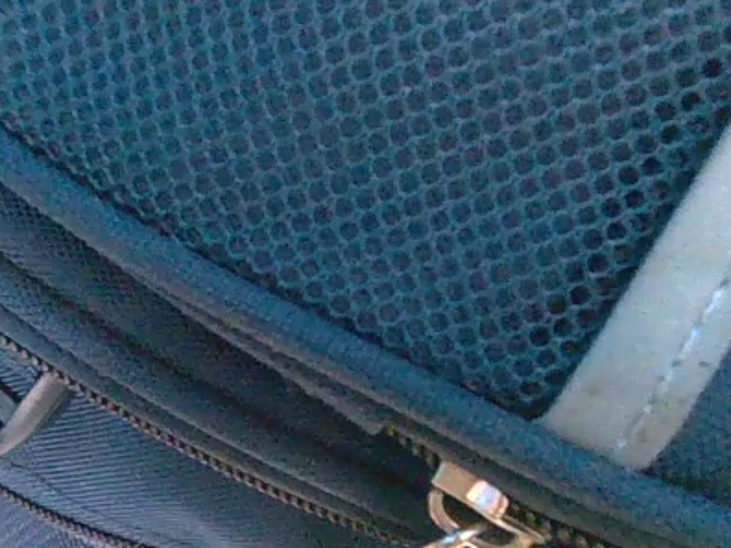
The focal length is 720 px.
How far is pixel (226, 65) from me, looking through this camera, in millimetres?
It's roughly 82 millimetres from the lens.

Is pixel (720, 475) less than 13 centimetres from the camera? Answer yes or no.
yes

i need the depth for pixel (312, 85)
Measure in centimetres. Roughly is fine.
Around 8 centimetres.

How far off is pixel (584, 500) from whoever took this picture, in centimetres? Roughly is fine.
The camera is 7 centimetres from pixel (584, 500).

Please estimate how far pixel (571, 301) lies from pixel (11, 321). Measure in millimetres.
I get 72 millimetres.

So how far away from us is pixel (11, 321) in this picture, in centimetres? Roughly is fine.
Its depth is about 9 centimetres.

